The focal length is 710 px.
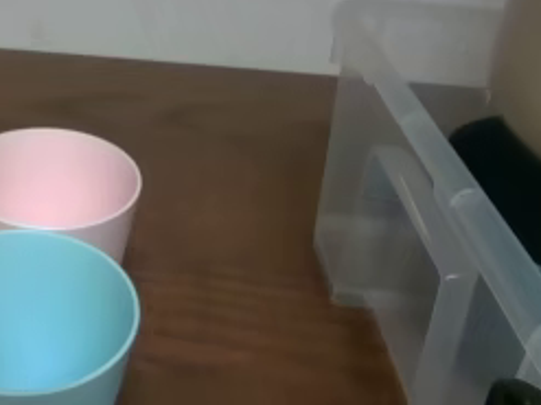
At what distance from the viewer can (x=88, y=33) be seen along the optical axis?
0.58 metres

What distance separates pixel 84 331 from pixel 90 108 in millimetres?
287

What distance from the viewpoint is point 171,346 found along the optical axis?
335mm

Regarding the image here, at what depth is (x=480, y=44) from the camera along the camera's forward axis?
383mm

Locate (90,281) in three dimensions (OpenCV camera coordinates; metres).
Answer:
(-0.064, 0.028, 0.249)

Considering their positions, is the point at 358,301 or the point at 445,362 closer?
the point at 445,362

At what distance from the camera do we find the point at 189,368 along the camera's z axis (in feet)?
1.07

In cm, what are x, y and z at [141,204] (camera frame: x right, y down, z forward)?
(-7.8, 0.1, 42.4)

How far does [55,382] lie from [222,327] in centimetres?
9.8

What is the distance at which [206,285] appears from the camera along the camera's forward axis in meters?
0.38

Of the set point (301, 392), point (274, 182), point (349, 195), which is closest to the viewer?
point (301, 392)

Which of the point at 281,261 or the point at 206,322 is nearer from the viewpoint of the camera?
the point at 206,322

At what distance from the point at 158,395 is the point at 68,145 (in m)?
0.12

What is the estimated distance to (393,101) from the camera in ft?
0.93

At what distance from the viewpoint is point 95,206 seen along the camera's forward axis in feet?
1.05

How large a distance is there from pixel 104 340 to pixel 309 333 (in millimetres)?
140

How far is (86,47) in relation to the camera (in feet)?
1.92

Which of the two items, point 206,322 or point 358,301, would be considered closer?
point 206,322

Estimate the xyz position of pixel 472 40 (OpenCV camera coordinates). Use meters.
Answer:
(0.100, -0.083, 0.387)

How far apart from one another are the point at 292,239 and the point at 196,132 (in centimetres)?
12.8

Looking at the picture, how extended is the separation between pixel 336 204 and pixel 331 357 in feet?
0.26

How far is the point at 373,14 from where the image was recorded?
14.36 inches

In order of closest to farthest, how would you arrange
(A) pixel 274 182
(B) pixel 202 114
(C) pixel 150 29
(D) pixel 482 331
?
1. (D) pixel 482 331
2. (A) pixel 274 182
3. (B) pixel 202 114
4. (C) pixel 150 29
